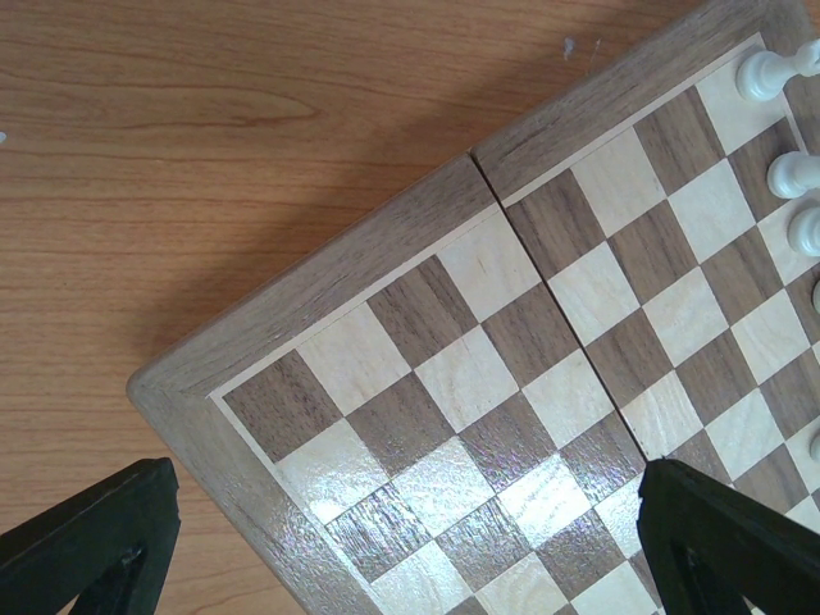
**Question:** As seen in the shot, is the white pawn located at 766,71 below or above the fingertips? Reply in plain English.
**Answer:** The white pawn located at 766,71 appears above the fingertips in the shot.

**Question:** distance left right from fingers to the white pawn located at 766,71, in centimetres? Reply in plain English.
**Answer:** From here, 13.6 centimeters right.

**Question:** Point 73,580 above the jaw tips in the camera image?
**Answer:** No.

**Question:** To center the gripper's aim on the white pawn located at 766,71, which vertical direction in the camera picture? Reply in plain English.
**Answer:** Shift up, then it points at the white pawn located at 766,71.

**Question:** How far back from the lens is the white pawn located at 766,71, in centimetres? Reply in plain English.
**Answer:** 18.9 centimeters.

